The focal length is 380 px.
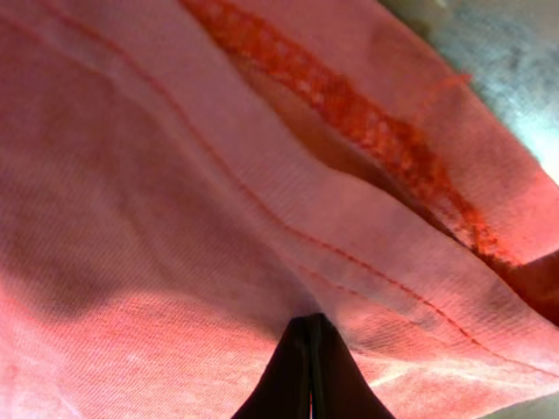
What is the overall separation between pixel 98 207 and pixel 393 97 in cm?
6.0

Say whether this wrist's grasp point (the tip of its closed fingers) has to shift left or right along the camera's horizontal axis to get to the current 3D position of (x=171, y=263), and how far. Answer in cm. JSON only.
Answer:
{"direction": "left", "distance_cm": 3.0}

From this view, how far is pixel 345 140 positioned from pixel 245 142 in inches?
0.69

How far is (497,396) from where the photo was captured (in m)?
0.105

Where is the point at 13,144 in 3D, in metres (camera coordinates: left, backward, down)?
(0.047, -0.071, -0.012)

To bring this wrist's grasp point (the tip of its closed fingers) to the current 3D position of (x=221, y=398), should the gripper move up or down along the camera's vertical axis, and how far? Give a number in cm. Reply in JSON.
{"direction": "down", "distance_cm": 2.1}

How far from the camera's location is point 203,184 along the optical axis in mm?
74

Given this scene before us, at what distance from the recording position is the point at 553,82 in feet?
0.187

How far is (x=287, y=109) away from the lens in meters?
0.064

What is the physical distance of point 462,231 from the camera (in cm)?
7.3

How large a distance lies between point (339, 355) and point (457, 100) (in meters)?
0.050

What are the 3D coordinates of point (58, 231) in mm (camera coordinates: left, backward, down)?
(45, -80, 4)

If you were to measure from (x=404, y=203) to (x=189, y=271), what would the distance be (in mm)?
48

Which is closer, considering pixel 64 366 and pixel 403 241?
pixel 403 241

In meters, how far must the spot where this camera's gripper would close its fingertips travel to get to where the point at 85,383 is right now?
0.063

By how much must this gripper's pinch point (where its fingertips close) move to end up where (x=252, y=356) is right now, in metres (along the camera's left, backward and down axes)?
(0.014, -0.005, 0.004)

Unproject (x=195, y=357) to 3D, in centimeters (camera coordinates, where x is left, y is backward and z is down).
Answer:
(2.2, -10.1, 3.9)

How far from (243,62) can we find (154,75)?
1.5 centimetres

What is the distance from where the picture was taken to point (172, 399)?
0.373 ft

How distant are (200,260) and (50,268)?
0.032m

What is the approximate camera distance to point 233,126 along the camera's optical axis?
6.6 centimetres

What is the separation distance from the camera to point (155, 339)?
0.096m

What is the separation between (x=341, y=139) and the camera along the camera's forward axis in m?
0.066

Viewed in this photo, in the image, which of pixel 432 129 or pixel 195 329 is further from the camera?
pixel 195 329

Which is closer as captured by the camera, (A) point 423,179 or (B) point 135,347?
(A) point 423,179
